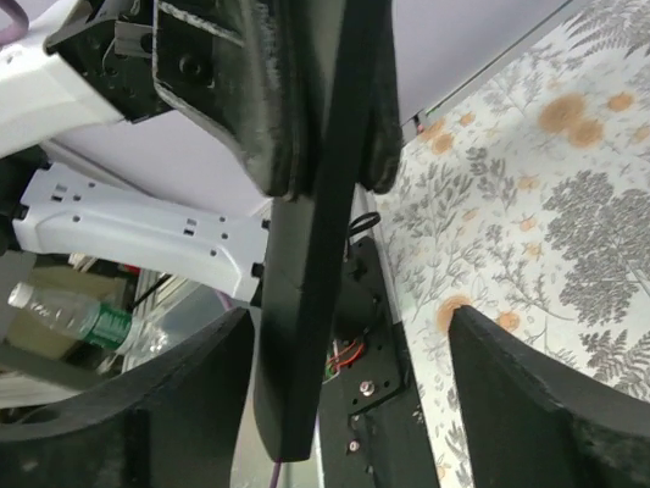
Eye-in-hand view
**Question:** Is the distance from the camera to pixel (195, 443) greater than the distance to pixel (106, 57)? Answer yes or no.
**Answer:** no

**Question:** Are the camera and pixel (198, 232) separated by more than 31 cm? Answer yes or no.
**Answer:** yes

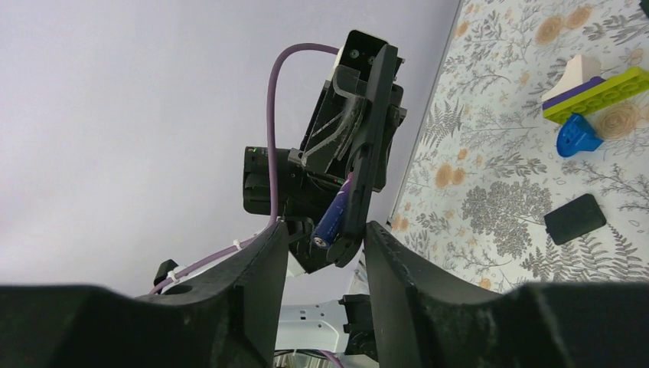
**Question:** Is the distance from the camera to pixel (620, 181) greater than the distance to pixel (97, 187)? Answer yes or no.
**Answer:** no

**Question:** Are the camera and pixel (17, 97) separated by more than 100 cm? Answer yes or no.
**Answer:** no

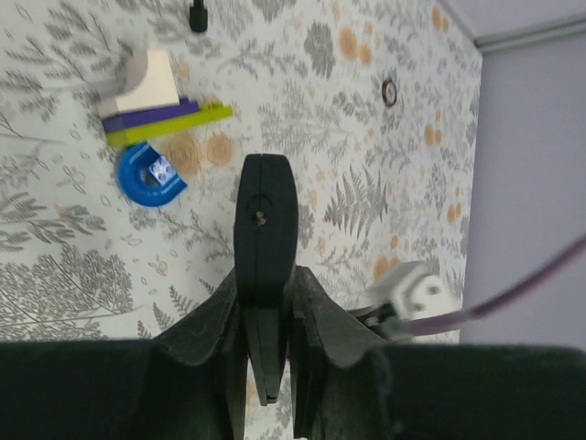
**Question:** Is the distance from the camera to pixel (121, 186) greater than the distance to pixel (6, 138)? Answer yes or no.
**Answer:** yes

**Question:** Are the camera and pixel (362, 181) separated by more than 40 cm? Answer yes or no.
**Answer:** yes

